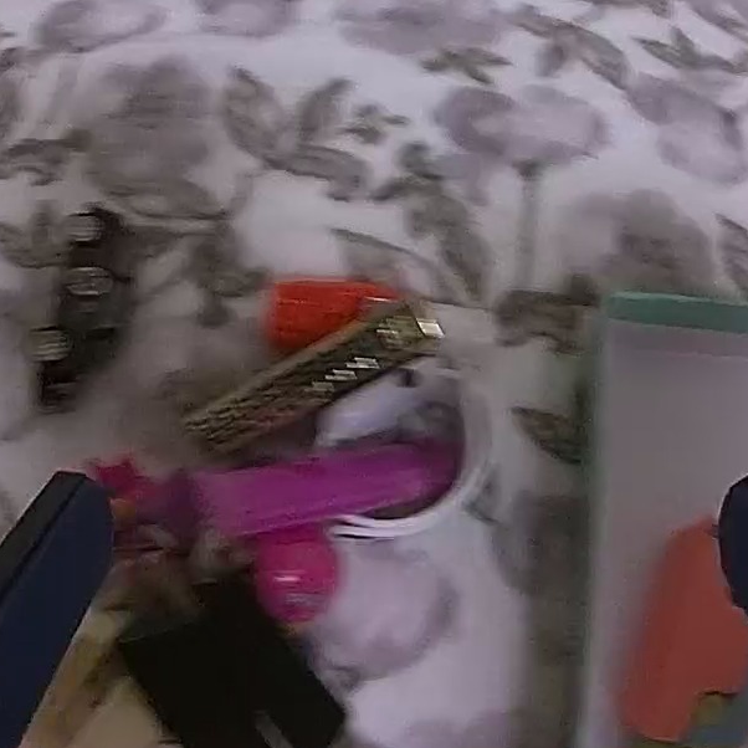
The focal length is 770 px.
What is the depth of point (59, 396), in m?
0.218
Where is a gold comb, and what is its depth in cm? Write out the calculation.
Position in the image: (403, 331)
Edges: (194, 436), (433, 316)
Apparent size = √((433 - 194)² + (436 - 316)²) = 267 px
Actual size ≈ 8.0 cm
Depth = focal length · actual size / apparent size = 770 · 8.0 / 267 = 23.1 cm
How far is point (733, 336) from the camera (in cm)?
24.5
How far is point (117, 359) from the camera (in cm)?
24.8
